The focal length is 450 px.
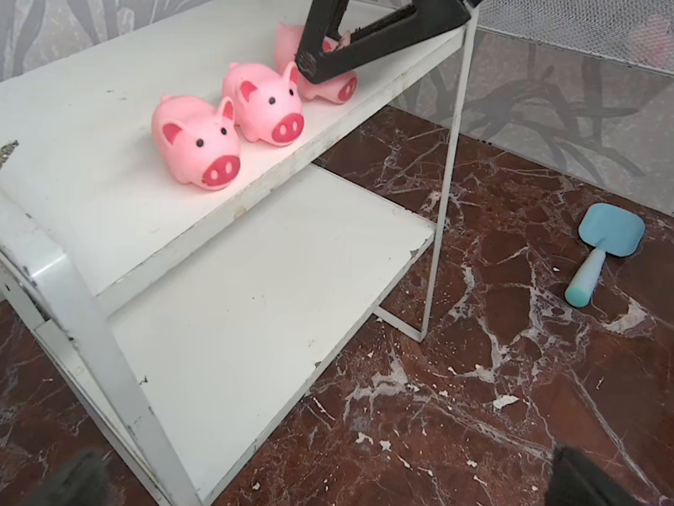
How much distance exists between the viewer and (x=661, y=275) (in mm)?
591

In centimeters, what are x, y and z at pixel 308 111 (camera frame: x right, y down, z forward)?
(-1.5, -6.9, 23.0)

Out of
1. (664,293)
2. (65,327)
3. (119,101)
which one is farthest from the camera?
(664,293)

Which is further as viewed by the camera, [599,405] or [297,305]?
[599,405]

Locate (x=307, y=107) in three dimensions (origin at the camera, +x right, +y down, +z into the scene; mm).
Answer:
(-16, -71, 232)

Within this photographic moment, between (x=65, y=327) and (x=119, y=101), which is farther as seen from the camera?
(x=119, y=101)

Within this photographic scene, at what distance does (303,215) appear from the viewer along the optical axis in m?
0.439

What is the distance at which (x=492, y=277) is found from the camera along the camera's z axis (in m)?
0.598

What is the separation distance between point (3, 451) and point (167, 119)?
457 millimetres

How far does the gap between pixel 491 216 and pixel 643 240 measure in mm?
199

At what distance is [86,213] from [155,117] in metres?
0.046

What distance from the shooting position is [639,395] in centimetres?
48.8

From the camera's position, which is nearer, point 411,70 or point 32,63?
point 411,70

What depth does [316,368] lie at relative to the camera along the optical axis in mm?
332

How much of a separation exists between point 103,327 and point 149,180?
6.7 cm

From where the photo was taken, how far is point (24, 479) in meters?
0.450

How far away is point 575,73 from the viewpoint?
2.350 ft

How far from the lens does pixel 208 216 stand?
0.180m

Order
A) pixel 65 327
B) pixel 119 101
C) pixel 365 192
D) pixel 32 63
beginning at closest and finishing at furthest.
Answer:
pixel 65 327 → pixel 119 101 → pixel 365 192 → pixel 32 63

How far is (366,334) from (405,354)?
0.168ft

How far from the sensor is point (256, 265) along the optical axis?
398 mm

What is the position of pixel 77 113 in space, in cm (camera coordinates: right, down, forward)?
(-14.1, -7.1, 23.9)

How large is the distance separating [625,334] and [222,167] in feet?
1.744
